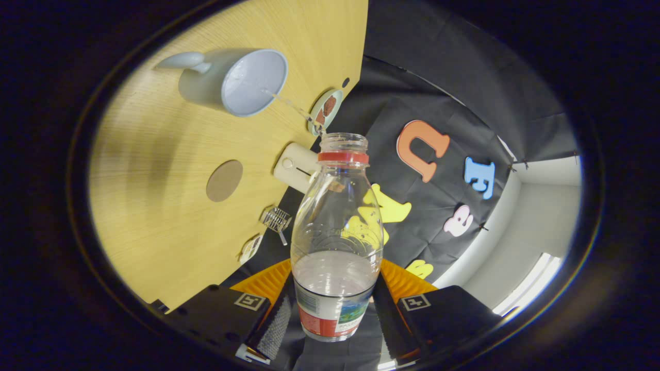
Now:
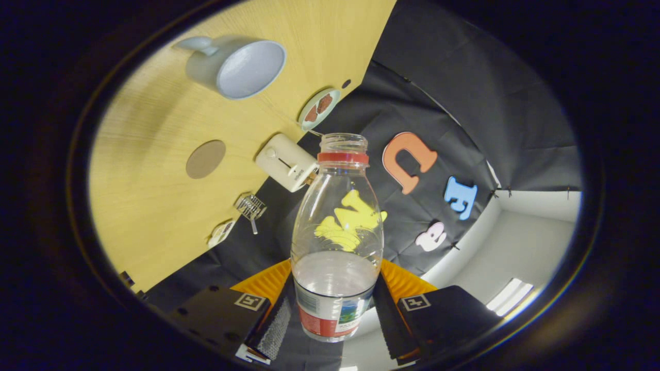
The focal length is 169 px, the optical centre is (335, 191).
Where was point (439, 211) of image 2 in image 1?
[461, 193]
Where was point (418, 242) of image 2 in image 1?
[447, 228]
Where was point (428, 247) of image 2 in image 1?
[456, 232]
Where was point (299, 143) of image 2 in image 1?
[312, 149]
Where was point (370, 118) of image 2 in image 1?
[377, 112]
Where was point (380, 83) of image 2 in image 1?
[379, 76]
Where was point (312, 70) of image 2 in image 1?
[310, 74]
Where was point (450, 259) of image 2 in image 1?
[480, 241]
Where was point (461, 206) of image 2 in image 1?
[482, 185]
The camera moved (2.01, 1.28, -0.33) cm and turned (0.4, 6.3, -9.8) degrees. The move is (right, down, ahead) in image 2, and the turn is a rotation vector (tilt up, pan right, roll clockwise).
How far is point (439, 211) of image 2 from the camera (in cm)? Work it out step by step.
Same point in image 1: (461, 193)
Lens distortion: too large to triangulate
Depth ≈ 93.9 cm
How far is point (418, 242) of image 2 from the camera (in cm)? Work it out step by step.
Same point in image 1: (447, 228)
Lens distortion: too large to triangulate
Depth ≈ 98.2 cm
